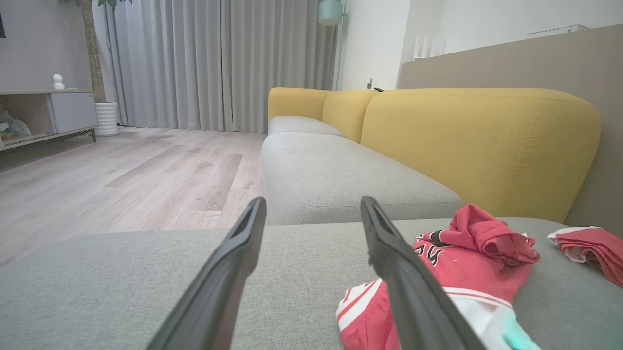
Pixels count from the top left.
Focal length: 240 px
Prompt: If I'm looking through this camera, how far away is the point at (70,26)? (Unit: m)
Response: 2.194 m

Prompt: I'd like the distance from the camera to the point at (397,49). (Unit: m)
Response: 1.774 m

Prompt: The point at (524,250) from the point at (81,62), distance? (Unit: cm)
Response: 365.7 cm

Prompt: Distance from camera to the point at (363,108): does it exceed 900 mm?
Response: Yep

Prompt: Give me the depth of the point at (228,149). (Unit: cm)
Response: 239.4 cm

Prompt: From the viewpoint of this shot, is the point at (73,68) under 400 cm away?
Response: Yep

